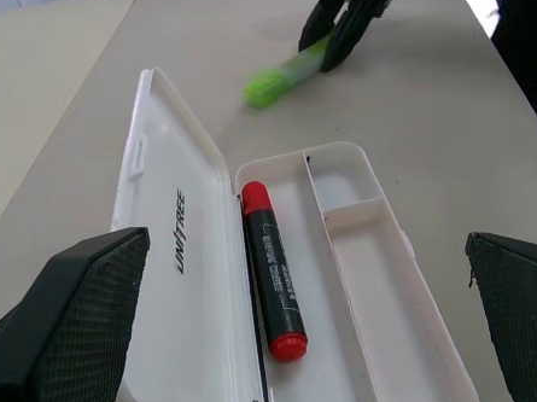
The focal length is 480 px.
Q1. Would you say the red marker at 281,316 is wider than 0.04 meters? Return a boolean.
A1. False

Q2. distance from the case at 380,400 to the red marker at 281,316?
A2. 0.052 meters

